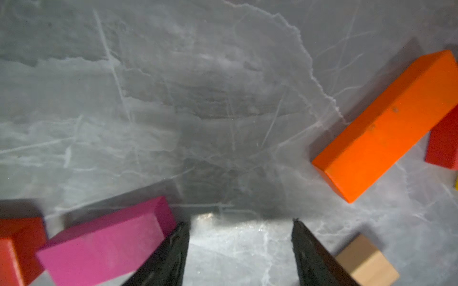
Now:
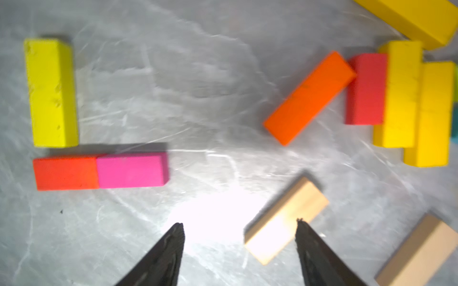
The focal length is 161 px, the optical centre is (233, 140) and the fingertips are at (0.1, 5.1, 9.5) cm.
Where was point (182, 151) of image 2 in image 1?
[179, 206]
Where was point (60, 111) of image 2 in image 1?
out of view
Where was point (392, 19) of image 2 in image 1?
out of view
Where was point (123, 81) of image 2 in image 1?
[59, 84]
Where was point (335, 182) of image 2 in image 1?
[400, 239]
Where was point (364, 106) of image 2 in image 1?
out of view
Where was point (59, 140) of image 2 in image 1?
out of view
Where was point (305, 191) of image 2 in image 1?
[371, 263]
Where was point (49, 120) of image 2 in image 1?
out of view
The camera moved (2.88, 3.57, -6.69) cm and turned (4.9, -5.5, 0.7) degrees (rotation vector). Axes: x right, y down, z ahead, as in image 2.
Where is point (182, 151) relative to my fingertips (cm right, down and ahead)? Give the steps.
Match in image 1: (179, 206)
Lens distortion: small
Without the rotation = (179, 206) rotated by (-4.9, 5.5, -0.7) degrees = (195, 221)
Parallax in y = 221 - 151 = 70 px
Pixels from centre = 221 - 140 = 81 px
Depth = (focal length × move down - pixels from centre × move ahead) / parallax = (161 × 3.57 - 81 × (-6.69)) / 70 = (574.77 - (-541.89)) / 70 = 1116.66 / 70 = 16.0 cm
Right of the camera = (x - centre x) × depth / focal length = (182 - 233) × 16.0 / 161 = -5.1 cm
Down from the camera = (y - centre y) × depth / focal length = (151 - 140) × 16.0 / 161 = 1.1 cm
From the fingertips = (right, down, depth) - fingertips = (-5.1, 1.1, 16.0) - (0.1, 5.1, 9.5) = (-5.2, -4.0, 6.5) cm
Between the fingers? no
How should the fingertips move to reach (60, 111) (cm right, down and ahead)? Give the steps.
Match in image 1: out of view, so can't triangulate
Estimated depth ≈ 14.5 cm
Right of the camera ≈ -15.7 cm
Down from the camera ≈ -2.4 cm
From the fingertips = (right, down, depth) - fingertips = (-15.7, -2.4, 14.5) - (0.1, 5.1, 9.5) = (-15.8, -7.5, 5.0) cm
Between the fingers? no
